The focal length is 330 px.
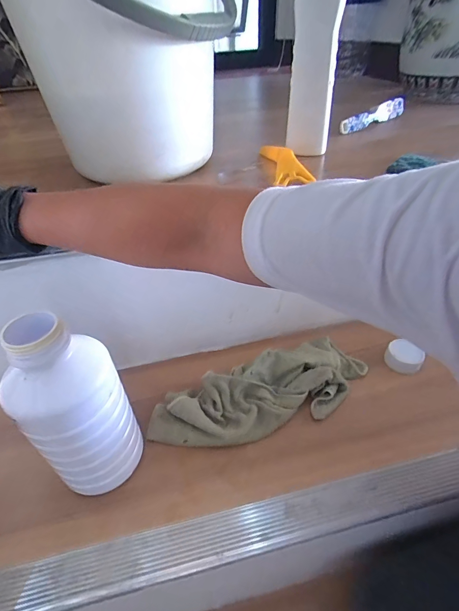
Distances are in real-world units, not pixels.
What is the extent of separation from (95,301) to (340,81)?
1.240 m

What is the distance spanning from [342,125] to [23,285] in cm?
62.9

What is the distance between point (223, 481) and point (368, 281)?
0.285 m

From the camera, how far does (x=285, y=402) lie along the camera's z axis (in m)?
0.424

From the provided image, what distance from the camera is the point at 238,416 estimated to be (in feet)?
1.361

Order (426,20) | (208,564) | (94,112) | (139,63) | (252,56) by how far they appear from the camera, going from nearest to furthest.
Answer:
1. (208,564)
2. (139,63)
3. (94,112)
4. (426,20)
5. (252,56)

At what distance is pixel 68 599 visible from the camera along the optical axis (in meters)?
0.299

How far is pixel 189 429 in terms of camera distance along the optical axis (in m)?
0.408

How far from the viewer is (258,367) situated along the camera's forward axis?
17.87 inches

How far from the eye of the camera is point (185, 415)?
403 mm

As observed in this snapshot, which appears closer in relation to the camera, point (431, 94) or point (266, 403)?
point (266, 403)

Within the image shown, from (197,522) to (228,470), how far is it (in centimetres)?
6.1

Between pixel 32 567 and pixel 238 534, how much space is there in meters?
0.203

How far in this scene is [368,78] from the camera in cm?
120.8

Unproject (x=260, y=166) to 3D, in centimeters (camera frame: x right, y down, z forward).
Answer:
(5.4, -24.2, 57.3)

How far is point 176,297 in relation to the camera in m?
0.450

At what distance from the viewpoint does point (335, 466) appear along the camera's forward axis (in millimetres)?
379

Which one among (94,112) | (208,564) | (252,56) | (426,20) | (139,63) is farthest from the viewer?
(252,56)

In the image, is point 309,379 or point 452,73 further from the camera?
point 452,73

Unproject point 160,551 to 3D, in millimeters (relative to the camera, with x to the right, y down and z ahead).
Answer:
(-68, 242, 324)

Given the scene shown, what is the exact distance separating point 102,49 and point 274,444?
1.609 ft

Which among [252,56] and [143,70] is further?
[252,56]

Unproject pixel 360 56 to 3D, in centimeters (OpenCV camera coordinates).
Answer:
(47.0, -89.7, 118.5)
